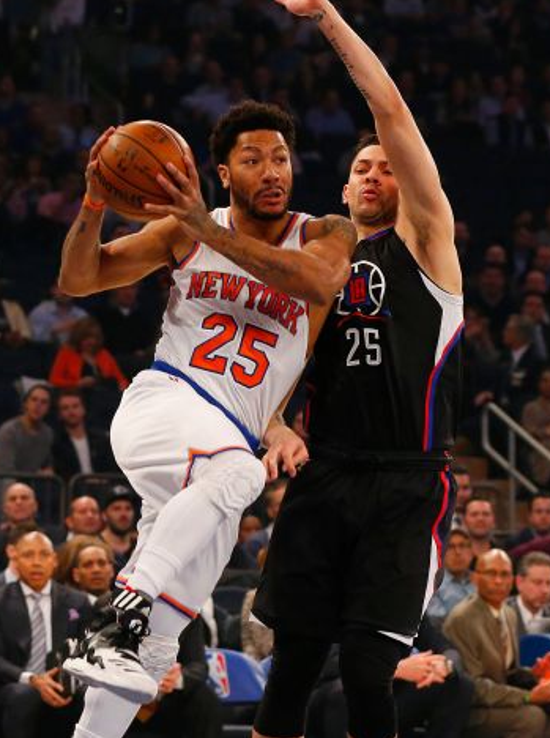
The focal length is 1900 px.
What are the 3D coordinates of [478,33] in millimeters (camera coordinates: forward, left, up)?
(23749, -2525, 4158)

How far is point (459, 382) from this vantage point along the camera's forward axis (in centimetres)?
648

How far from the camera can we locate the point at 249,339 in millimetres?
6145

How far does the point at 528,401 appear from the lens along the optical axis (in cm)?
1710

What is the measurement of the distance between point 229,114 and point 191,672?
5132 millimetres

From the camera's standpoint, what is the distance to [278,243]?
20.4ft

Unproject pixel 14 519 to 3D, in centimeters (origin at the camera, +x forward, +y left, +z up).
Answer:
(1238, 170, -98)

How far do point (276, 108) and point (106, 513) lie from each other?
652 cm

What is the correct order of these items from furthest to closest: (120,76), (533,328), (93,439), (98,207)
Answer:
1. (120,76)
2. (533,328)
3. (93,439)
4. (98,207)

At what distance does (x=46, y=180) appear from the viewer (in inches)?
724

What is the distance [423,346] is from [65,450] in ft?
27.0

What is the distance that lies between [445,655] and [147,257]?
5.71m

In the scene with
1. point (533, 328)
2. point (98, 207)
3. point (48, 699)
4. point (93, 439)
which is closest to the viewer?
point (98, 207)

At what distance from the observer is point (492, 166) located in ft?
70.2

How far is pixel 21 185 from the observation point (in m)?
18.3

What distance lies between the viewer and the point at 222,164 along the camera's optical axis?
6.28m

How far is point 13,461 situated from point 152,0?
9882 mm

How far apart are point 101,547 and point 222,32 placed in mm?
12029

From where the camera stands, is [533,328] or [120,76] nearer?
[533,328]

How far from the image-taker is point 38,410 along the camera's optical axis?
1393cm

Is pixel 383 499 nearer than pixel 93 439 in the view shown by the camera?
Yes

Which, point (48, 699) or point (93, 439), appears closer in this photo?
point (48, 699)

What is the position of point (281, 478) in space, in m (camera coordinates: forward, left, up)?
(14.45, -0.05, -0.83)
